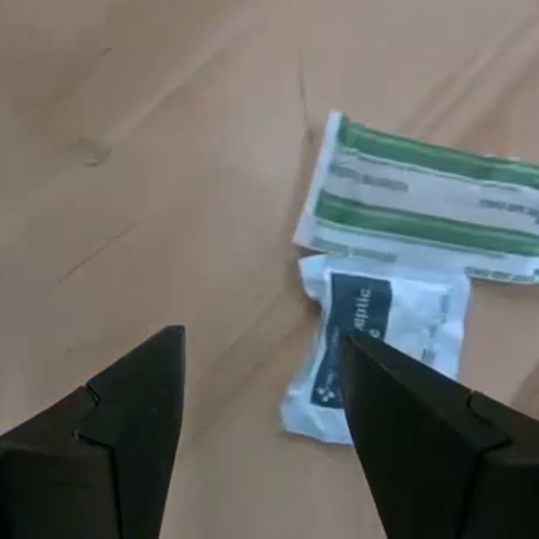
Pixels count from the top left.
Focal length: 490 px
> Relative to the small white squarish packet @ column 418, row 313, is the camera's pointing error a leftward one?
Yes.
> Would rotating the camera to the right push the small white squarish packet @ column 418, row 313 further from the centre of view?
No.
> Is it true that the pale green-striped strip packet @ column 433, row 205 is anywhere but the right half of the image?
No.
